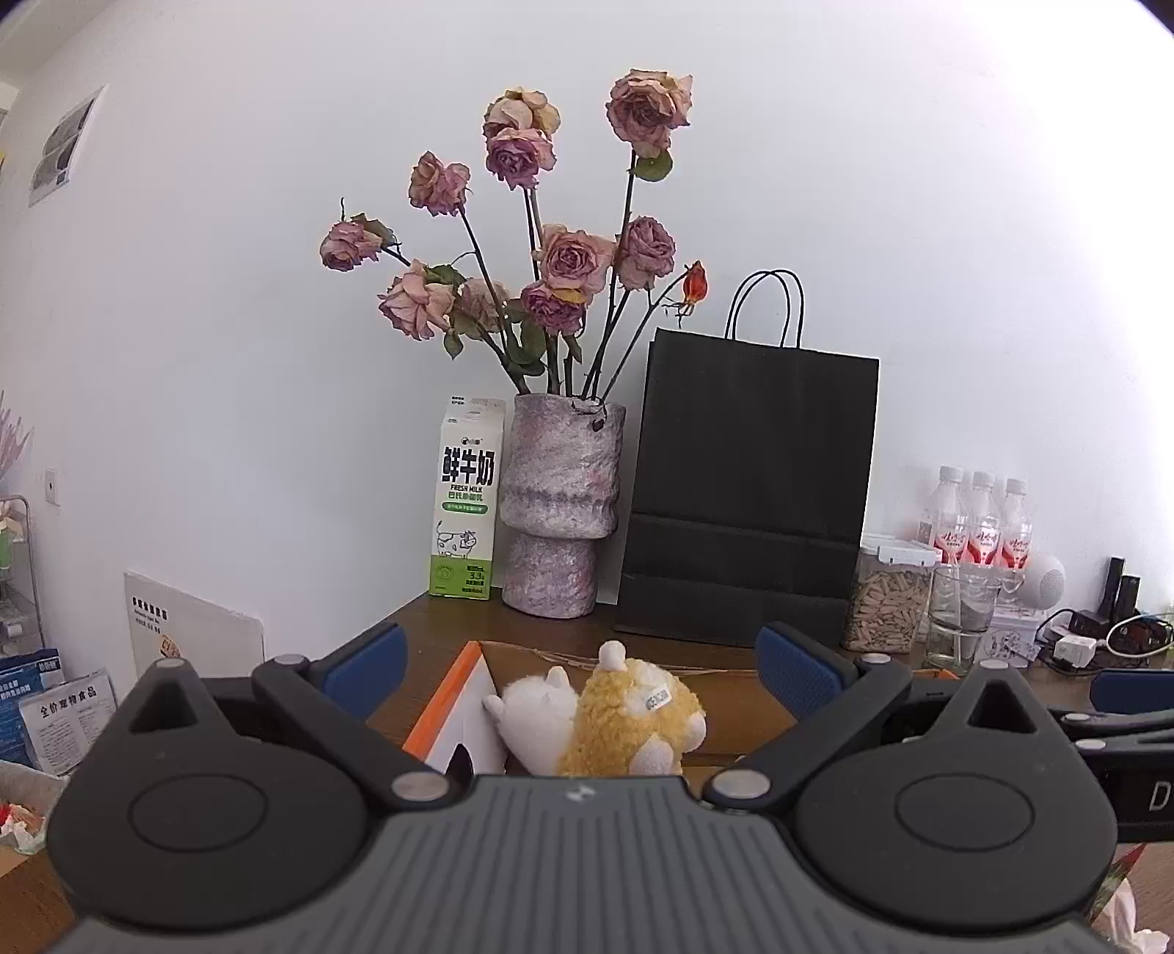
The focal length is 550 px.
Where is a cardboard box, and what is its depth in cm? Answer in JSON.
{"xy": [447, 709], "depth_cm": 24.3}
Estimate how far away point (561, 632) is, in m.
0.568
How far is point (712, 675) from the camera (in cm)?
32.4
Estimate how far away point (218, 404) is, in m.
0.773
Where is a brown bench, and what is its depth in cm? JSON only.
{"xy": [432, 624], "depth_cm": 53.9}
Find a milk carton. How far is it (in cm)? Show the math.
Position in the image: (469, 500)
Endpoints: (435, 495), (496, 500)
Apparent size = sqrt((496 - 435)**2 + (500 - 495)**2) = 61 px
True size ~ 7.1 cm
Distance from the camera = focal length * true size / apparent size = 550 * 7.1 / 61 = 64.0 cm
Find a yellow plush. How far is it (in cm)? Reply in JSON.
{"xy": [631, 723], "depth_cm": 21.4}
